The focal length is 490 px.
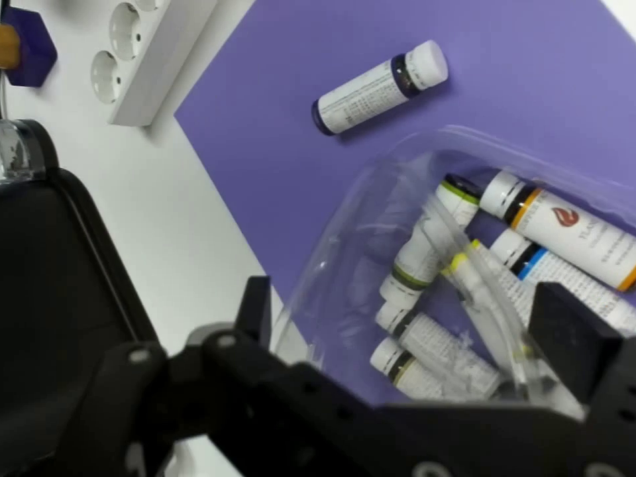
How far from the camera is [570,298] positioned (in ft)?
0.466

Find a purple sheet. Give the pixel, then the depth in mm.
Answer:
(285, 132), 340 mm

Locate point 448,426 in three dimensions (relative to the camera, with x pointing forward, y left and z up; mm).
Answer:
(90, -24, -35)

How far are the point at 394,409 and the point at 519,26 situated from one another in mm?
225

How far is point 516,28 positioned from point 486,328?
15.5 centimetres

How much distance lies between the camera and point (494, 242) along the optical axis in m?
0.267

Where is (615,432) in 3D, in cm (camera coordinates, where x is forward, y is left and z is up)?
(7.9, -4.8, -3.1)

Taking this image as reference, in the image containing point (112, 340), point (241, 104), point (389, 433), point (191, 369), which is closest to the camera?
point (389, 433)

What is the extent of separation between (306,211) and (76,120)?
0.960 ft

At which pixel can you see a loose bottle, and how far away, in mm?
(381, 87), 270 mm

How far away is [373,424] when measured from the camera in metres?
0.080

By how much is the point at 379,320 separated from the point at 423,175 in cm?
9.3

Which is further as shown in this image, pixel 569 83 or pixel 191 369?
pixel 569 83

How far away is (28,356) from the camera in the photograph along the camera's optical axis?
0.398 meters

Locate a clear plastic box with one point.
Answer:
(330, 265)

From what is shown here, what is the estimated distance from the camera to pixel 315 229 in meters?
0.340

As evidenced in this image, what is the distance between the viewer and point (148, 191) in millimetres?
440

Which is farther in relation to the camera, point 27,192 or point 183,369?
point 27,192

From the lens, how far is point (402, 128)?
29.1 centimetres

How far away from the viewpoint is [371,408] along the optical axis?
8.7 cm
